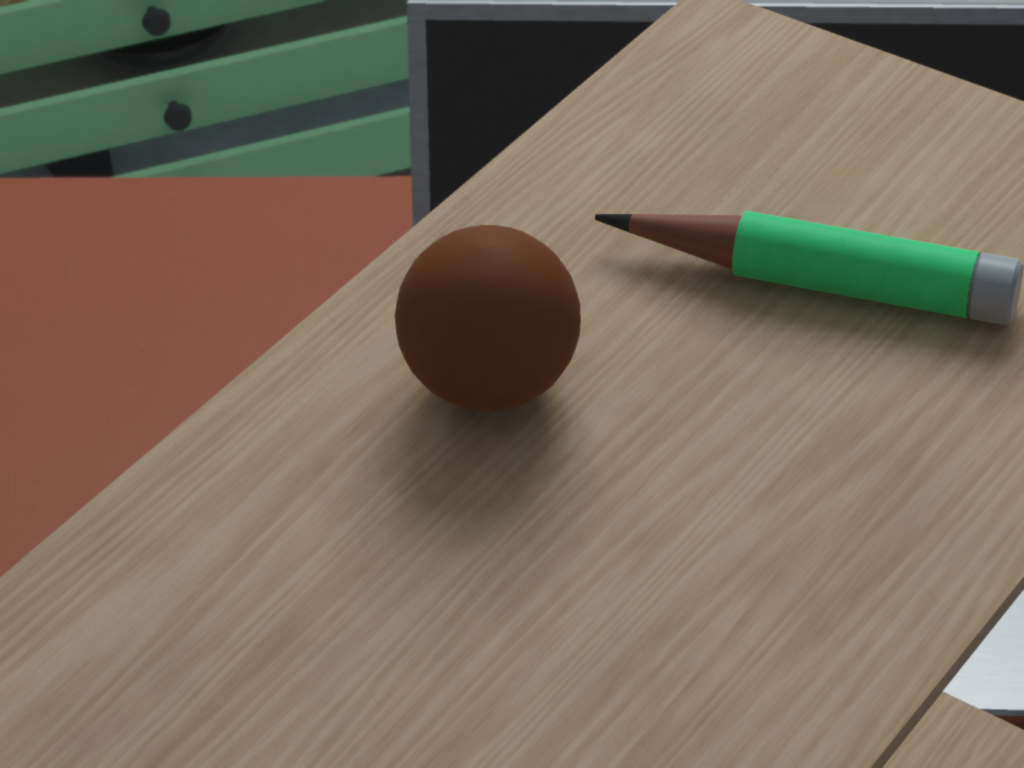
Query: Depth estimate for the ball near [487, 318], please. Give it in cm. Round it.
Result: ~58 cm
Query: How far does the marker near [841, 261] sit from the ball near [487, 318], in cm? Round it.
Result: ~10 cm
Query: I want to know how far the marker near [841, 261] is from the camera. Give it in cm. Round it.
Result: ~63 cm
Query: I need the actual distance from the spot at [1001, 695] to the spot at [366, 55], not the on-screen one. Give it in cm. Round it.
Result: ~156 cm
Query: Tell me which of the spot at [642, 437] and the spot at [1001, 695] is more distant from the lens.
Result: The spot at [1001, 695]
Query: distance from the spot at [101, 661] to the spot at [217, 690], in cm? Round it.
Result: ~3 cm
